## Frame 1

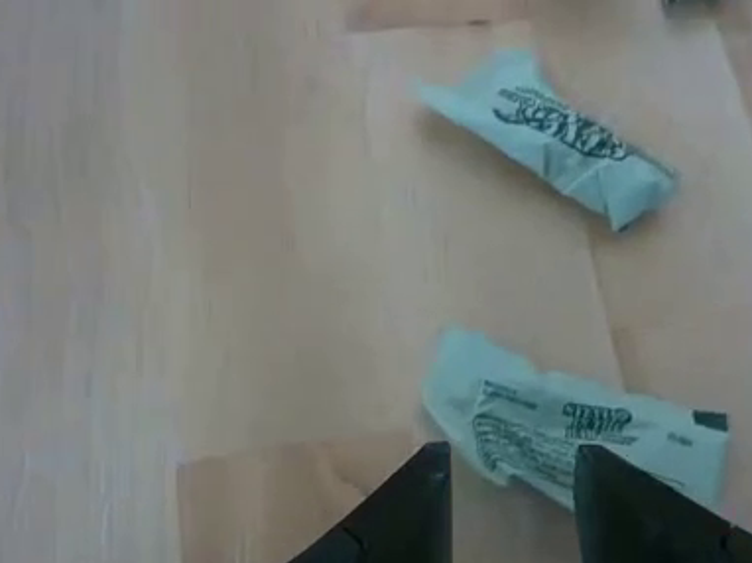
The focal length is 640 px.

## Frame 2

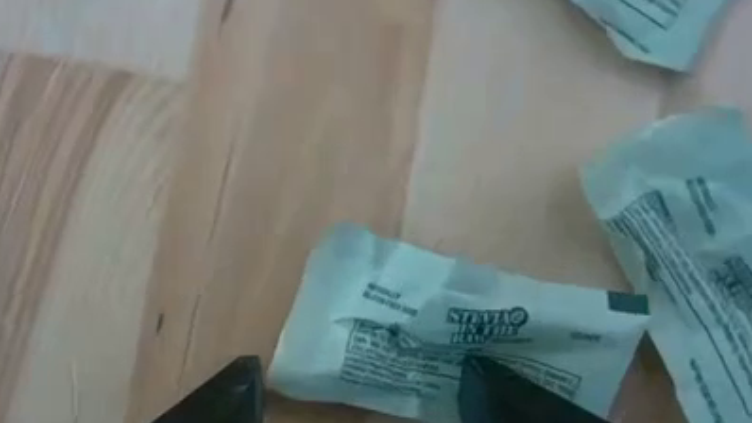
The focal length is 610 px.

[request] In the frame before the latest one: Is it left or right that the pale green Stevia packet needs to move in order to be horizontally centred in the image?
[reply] left
